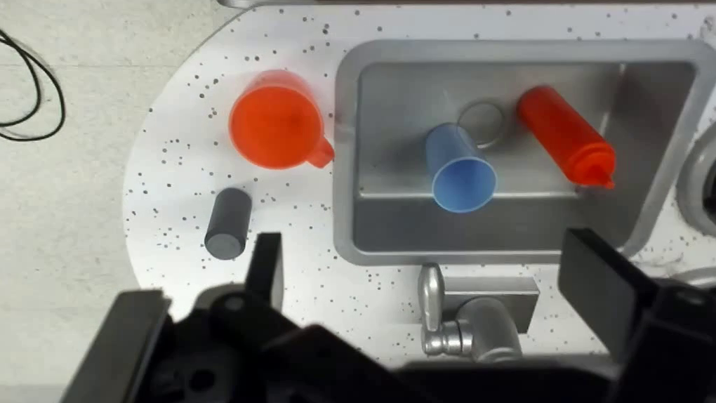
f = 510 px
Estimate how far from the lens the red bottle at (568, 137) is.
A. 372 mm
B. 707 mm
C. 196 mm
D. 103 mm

A

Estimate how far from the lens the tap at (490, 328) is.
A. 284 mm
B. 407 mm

B

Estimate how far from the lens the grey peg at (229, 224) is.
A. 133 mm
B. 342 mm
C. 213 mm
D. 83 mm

B

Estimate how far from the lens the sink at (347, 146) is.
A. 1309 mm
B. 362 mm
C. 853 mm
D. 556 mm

B

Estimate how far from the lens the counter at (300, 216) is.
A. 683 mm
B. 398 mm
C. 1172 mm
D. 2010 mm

B

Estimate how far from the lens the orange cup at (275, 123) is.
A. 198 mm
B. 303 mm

B

